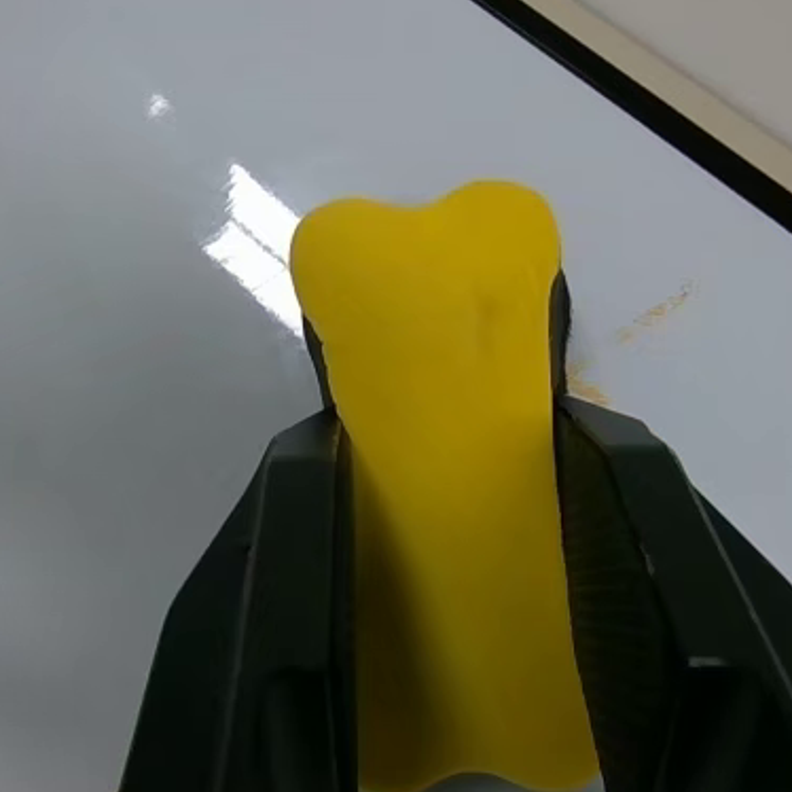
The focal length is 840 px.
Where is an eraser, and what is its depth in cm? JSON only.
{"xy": [447, 490], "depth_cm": 9.2}
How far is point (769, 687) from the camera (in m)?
0.061
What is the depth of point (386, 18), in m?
0.129
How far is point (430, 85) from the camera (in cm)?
12.5
